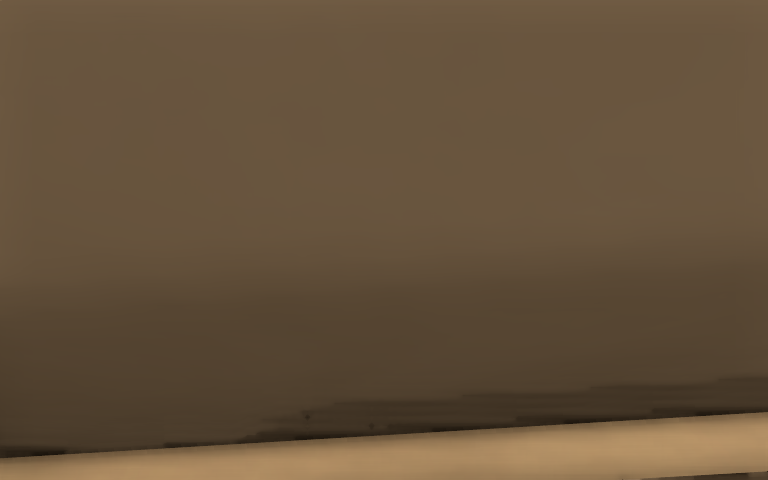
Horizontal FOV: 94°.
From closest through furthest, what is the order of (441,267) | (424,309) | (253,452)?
(441,267), (424,309), (253,452)

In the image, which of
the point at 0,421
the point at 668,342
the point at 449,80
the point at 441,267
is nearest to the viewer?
the point at 449,80

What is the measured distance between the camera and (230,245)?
0.132 meters

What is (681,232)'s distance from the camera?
139 mm

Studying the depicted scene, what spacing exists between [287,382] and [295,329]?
119 millimetres

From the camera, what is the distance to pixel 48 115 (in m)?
0.085

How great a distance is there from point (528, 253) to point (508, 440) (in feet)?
1.879

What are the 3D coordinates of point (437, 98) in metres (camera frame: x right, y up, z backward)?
(0.013, 0.034, -0.086)

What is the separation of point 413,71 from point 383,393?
0.324 meters

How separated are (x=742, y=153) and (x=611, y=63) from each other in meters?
0.061

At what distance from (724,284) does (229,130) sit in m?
0.232

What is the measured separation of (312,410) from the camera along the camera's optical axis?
15.72 inches

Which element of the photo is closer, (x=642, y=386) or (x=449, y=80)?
(x=449, y=80)

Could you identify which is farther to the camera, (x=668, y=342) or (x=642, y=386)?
(x=642, y=386)

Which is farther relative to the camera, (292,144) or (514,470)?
(514,470)

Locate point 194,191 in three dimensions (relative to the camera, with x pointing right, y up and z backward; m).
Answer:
(-0.057, 0.015, -0.108)

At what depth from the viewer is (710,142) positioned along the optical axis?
0.102 metres

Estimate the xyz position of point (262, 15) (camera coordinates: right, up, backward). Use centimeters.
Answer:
(-2.3, 4.3, -6.9)

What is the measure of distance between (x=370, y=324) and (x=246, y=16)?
6.33 inches

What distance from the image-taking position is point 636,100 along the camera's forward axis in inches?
3.51

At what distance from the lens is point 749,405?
1.716ft

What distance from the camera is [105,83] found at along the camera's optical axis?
79 mm

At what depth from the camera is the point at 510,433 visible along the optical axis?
0.599 meters
